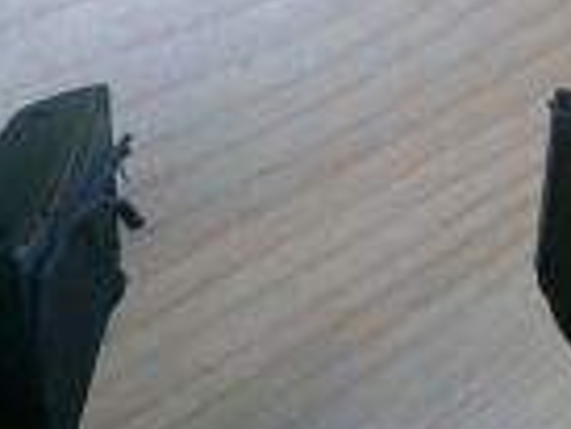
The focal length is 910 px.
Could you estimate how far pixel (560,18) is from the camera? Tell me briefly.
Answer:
Somewhere near 16.9 centimeters.
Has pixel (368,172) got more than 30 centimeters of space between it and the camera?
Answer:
no
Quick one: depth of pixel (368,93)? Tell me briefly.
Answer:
Maybe 14.9 centimeters.
